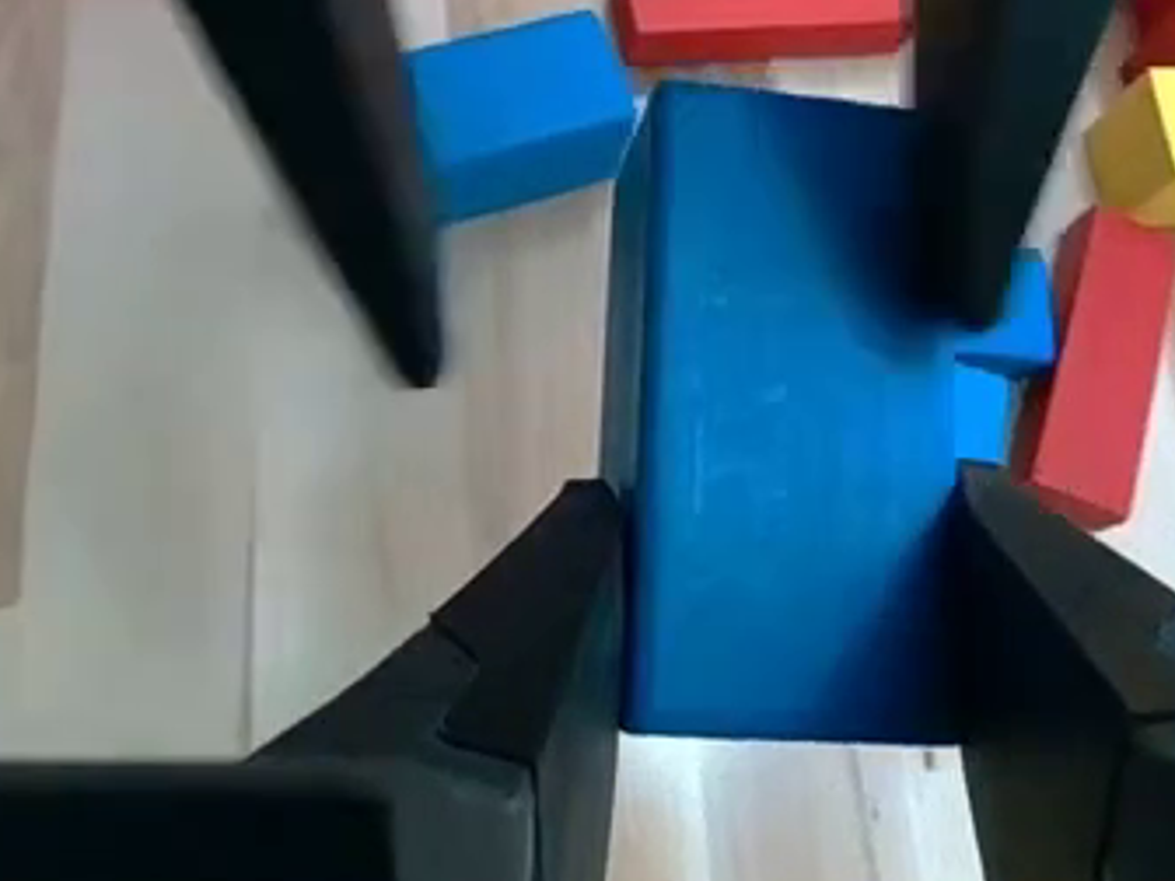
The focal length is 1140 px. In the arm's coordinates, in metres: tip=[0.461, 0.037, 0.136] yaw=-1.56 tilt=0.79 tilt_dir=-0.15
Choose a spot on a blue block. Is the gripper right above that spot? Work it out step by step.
Blue block: at (778, 452)
Where the gripper would land: (744, 531)
Gap right in the picture ≈ 0.000 m
Gap up in the picture ≈ 0.004 m
Picture right, in the arm's axes = (cos(yaw), sin(yaw)) = (cos(-1.56), sin(-1.56)) = (0.011, -1.000)
Picture up, in the arm's axes = (-sin(yaw), cos(yaw)) = (1.000, 0.011)
Move = gap right × picture right + gap up × picture up = 0.000 × (0.011, -1.000) + 0.004 × (1.000, 0.011) = (0.004, 0.000) m
New position = tip + move = (0.461, 0.037) + (0.004, 0.000) = (0.465, 0.037) m
Distance to move = √(0.004² + 0.000²) = 0.004 m
Lined up (within 0.02 m)? 0.004 < 0.02, so yes
